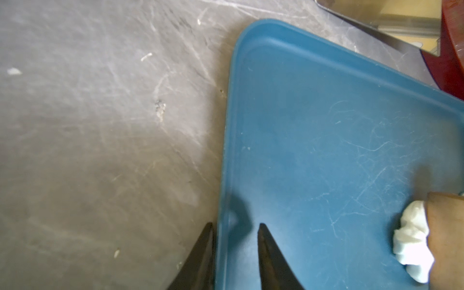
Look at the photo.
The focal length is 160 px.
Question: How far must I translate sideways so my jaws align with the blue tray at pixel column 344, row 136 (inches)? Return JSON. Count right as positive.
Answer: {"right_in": 3.7}

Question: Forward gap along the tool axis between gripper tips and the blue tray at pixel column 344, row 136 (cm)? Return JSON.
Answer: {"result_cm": 6.0}

